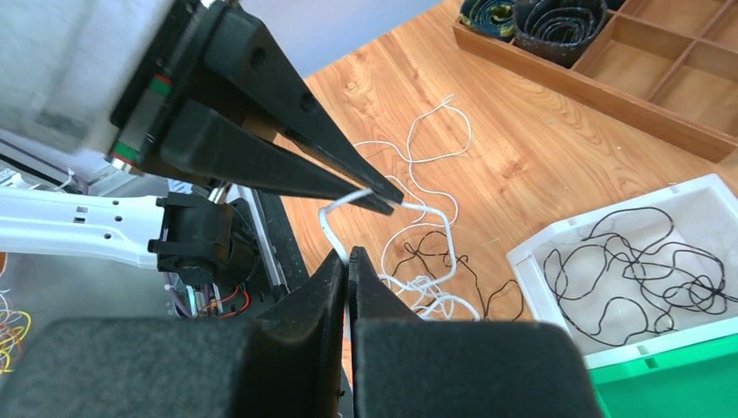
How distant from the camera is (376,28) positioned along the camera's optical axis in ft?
2.11

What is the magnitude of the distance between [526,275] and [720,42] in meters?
0.35

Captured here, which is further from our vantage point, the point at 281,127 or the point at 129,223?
the point at 129,223

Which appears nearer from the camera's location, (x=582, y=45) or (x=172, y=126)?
(x=172, y=126)

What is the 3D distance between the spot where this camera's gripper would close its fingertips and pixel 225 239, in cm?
28.7

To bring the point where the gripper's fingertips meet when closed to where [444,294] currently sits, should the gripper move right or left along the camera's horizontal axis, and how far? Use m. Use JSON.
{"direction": "right", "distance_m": 0.093}

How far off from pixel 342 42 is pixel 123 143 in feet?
1.92

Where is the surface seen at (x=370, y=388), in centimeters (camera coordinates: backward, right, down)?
(-3.0, 0.0, 1.5)

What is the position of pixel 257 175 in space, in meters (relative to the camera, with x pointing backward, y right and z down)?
(-0.147, -0.043, -0.012)

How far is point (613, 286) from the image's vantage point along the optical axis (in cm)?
36.9

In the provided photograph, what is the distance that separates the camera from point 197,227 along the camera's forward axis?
1.228 feet

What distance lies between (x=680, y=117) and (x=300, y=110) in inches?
16.43

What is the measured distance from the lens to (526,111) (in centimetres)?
48.1

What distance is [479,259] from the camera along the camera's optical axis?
421 mm

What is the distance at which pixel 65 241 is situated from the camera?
33.1 centimetres

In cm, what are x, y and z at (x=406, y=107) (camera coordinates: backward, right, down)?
(-53.7, 5.9, -14.2)

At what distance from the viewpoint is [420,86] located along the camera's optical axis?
54.4 centimetres

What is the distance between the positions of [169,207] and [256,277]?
15.1 centimetres

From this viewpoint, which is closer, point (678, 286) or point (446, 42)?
point (678, 286)

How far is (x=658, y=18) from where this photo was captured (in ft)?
1.47

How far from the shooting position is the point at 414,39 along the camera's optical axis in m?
0.59

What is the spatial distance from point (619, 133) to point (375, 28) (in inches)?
16.28

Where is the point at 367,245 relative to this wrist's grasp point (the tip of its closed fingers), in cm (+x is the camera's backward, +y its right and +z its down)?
(-31.6, 0.9, 2.8)

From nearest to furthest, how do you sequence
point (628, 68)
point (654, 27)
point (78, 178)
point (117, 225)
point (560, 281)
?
1. point (117, 225)
2. point (560, 281)
3. point (654, 27)
4. point (628, 68)
5. point (78, 178)

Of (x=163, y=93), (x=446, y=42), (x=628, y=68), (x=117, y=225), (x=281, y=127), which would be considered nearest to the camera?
(x=163, y=93)

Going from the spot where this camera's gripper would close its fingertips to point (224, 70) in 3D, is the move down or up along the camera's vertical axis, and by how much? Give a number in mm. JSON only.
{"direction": "up", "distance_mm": 64}

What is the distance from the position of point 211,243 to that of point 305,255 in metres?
0.14
